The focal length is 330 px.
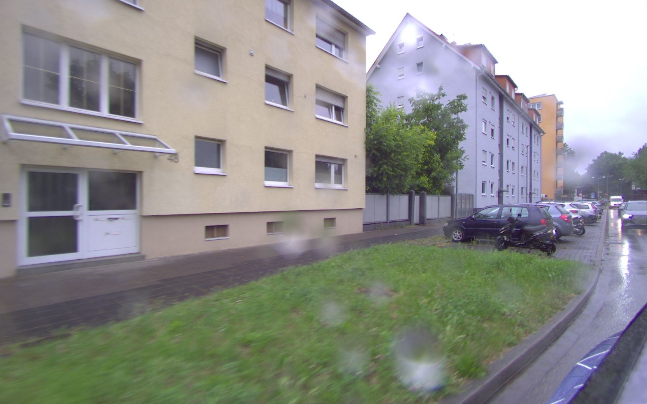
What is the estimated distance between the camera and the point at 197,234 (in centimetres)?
927

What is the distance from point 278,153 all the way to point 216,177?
14.3 feet

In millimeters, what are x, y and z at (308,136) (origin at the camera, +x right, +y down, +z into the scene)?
(-403, -2234, 12514)

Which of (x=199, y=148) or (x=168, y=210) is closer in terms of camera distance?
(x=168, y=210)

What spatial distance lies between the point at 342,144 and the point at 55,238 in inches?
396

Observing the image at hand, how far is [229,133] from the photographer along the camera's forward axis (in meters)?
9.94

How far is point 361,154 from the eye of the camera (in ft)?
49.7

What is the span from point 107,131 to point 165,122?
1.38 metres

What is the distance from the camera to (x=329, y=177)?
544 inches

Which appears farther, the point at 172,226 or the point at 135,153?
the point at 172,226

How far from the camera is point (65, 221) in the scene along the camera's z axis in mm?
7157

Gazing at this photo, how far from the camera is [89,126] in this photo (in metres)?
7.29

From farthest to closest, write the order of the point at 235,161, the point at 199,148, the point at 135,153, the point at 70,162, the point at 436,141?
the point at 436,141 > the point at 235,161 > the point at 199,148 > the point at 135,153 > the point at 70,162

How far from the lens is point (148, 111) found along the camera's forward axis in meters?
8.20

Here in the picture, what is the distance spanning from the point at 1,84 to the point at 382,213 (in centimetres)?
1443

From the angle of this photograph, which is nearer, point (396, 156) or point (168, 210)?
point (168, 210)

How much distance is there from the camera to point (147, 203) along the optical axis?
26.9ft

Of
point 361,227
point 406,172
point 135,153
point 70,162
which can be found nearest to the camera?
point 70,162

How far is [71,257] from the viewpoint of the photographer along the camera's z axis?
7238 millimetres

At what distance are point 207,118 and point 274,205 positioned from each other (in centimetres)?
347

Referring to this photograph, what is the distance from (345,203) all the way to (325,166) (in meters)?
1.76

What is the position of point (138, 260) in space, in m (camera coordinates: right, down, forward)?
(-4.30, 1.42, 7.94)

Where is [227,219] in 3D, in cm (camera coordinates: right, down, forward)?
(-274, 61, 1004)
